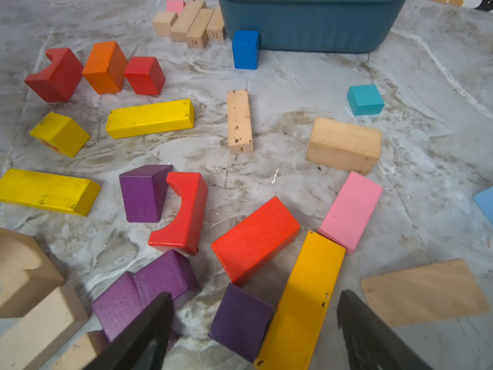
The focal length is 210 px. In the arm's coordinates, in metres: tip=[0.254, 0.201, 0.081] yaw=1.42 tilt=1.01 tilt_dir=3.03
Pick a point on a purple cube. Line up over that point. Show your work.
Purple cube: at (240, 320)
Where the gripper would land: (261, 306)
Offset right in the picture ≈ -0.012 m
Offset up in the picture ≈ -0.007 m
Picture right, in the arm's axes = (cos(yaw), sin(yaw)) = (cos(1.42), sin(1.42)) = (0.150, 0.989)
Picture up, in the arm's axes = (-sin(yaw), cos(yaw)) = (-0.989, 0.150)
Move = offset right × picture right + offset up × picture up = -0.012 × (0.150, 0.989) + (-0.007) × (-0.989, 0.150) = (0.005, -0.013) m
Goal = tip + move = (0.254, 0.201) + (0.005, -0.013) = (0.259, 0.188) m
Length of the move = √(0.005² + (-0.013)²) = 0.014 m
Lined up before moving (within 0.02 m)? 0.014 < 0.02, so yes
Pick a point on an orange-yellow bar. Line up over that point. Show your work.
Orange-yellow bar: at (304, 295)
Where the gripper would land: (261, 306)
Offset right in the picture ≈ 0.028 m
Offset up in the picture ≈ 0.007 m
Picture right, in the arm's axes = (cos(yaw), sin(yaw)) = (cos(1.42), sin(1.42)) = (0.150, 0.989)
Picture up, in the arm's axes = (-sin(yaw), cos(yaw)) = (-0.989, 0.150)
Move = offset right × picture right + offset up × picture up = 0.028 × (0.150, 0.989) + 0.007 × (-0.989, 0.150) = (-0.003, 0.029) m
Goal = tip + move = (0.254, 0.201) + (-0.003, 0.029) = (0.251, 0.230) m
Length of the move = √((-0.003)² + 0.029²) = 0.029 m
Lined up before moving (within 0.02 m)? 0.029 ≥ 0.02, so no
